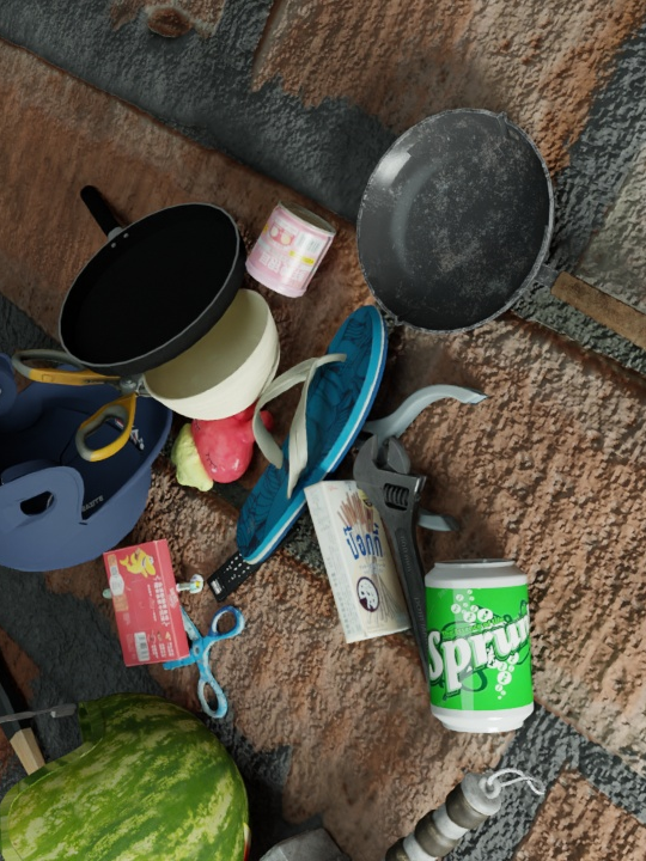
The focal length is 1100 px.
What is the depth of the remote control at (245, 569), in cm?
116.0
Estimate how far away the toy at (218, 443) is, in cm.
116.6
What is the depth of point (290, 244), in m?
1.067
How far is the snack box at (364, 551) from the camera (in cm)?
103.2
